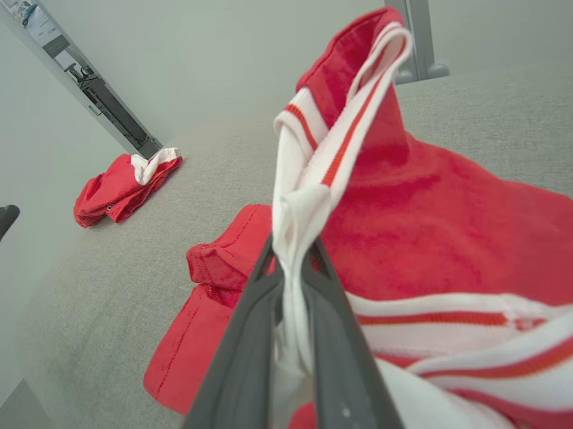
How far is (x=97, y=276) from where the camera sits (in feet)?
1.20

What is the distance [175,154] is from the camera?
0.46 meters

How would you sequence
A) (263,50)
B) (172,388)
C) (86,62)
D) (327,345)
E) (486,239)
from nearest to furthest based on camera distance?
(327,345)
(486,239)
(172,388)
(263,50)
(86,62)

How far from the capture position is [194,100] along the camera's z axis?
0.96 meters

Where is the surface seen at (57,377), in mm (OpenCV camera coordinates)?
(-241, 172, 297)

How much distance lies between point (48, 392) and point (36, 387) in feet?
0.10

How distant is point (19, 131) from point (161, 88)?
42.4 cm

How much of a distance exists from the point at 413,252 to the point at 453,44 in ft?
1.95

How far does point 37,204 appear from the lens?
2.507 ft

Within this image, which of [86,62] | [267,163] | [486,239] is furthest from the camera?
[86,62]

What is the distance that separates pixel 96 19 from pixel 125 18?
125mm

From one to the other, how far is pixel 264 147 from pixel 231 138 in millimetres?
98

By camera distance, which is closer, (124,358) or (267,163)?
(124,358)

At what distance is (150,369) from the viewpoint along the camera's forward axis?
0.22 meters

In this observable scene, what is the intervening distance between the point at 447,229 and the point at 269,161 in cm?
22.5

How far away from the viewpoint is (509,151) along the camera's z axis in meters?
0.22

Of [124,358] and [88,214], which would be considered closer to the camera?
[124,358]

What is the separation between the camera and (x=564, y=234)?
15.2cm

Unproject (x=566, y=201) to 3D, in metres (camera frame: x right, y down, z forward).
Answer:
(0.160, -0.008, 0.165)

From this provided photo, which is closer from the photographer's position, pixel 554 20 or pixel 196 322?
pixel 196 322

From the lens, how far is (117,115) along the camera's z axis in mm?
1103

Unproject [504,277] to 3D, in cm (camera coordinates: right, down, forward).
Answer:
(11.0, 3.2, 14.8)

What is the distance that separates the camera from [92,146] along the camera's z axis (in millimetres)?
866
